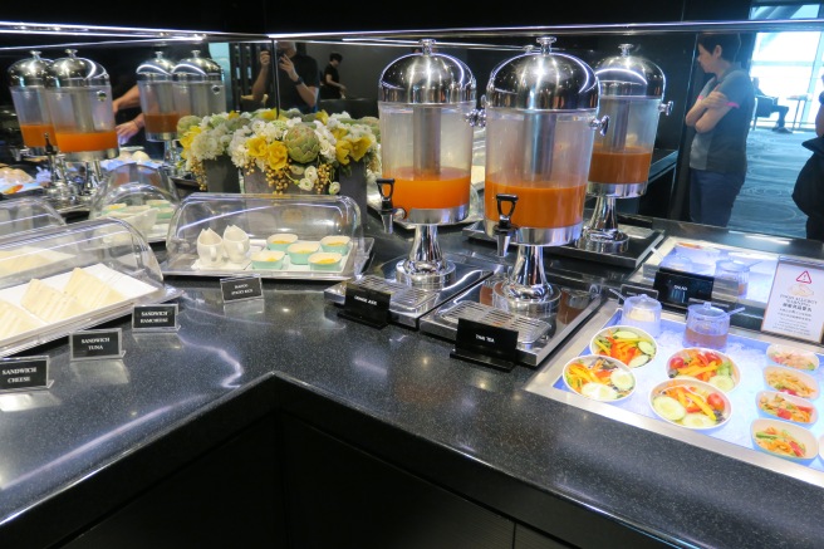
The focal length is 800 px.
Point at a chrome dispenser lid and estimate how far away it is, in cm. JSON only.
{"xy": [543, 82], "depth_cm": 144.8}
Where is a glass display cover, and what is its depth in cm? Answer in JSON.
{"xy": [266, 238], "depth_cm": 203.0}
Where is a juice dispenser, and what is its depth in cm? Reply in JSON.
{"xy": [536, 165], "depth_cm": 154.2}
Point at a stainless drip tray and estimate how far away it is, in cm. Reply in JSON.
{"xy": [525, 326], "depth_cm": 152.6}
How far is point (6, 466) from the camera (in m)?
1.22
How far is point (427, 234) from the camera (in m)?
1.79
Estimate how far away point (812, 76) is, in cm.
164.6
